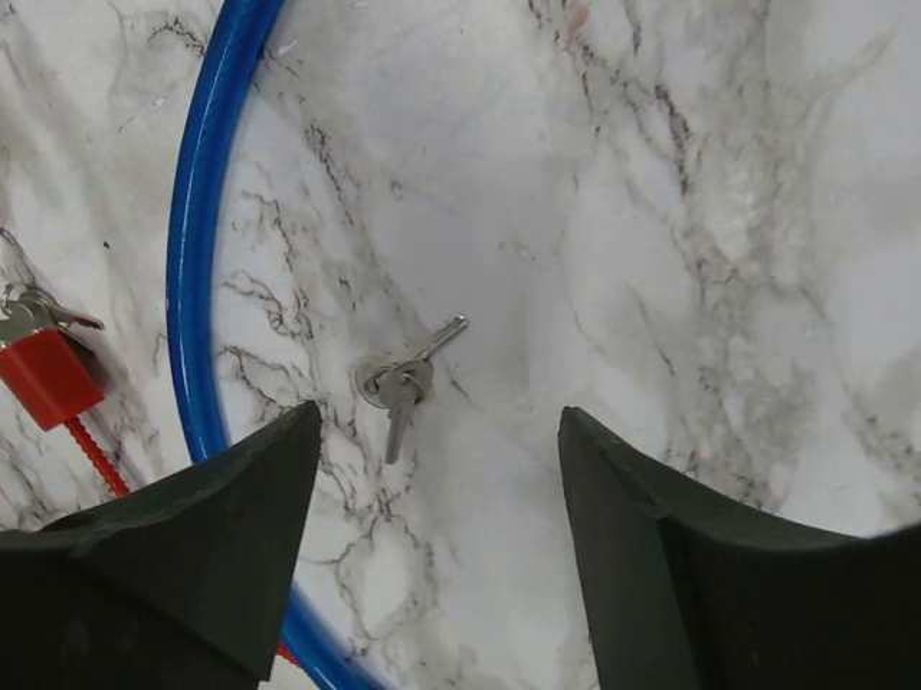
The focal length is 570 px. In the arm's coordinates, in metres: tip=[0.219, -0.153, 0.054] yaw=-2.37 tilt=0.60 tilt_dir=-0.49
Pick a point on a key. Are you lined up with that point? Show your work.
Key: pixel (405, 387)
Where the gripper would land if lowered straight down: (471, 369)
Gap right in the picture ≈ -0.023 m
Gap up in the picture ≈ -0.007 m
Picture right, in the arm's axes = (cos(yaw), sin(yaw)) = (cos(-2.37), sin(-2.37)) = (-0.717, -0.697)
Picture up, in the arm's axes = (-sin(yaw), cos(yaw)) = (0.697, -0.717)
Move = gap right × picture right + gap up × picture up = -0.023 × (-0.717, -0.697) + (-0.007) × (0.697, -0.717) = (0.012, 0.021) m
Target = tip + move = (0.219, -0.153) + (0.012, 0.021) = (0.231, -0.132) m
Distance to move = √(0.012² + 0.021²) = 0.024 m
Lined up (within 0.02 m)? 0.024 ≥ 0.02, so no
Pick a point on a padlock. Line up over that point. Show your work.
Padlock: pixel (43, 370)
Where the gripper would land if lowered straight down: (471, 369)
Gap right in the picture ≈ -0.143 m
Gap up in the picture ≈ -0.001 m
Picture right, in the arm's axes = (cos(yaw), sin(yaw)) = (cos(-2.37), sin(-2.37)) = (-0.717, -0.697)
Picture up, in the arm's axes = (-sin(yaw), cos(yaw)) = (0.697, -0.717)
Move = gap right × picture right + gap up × picture up = -0.143 × (-0.717, -0.697) + (-0.001) × (0.697, -0.717) = (0.102, 0.100) m
Target = tip + move = (0.219, -0.153) + (0.102, 0.100) = (0.321, -0.053) m
Distance to move = √(0.102² + 0.100²) = 0.143 m
Already lined up (within 0.02 m)? 0.143 ≥ 0.02, so no
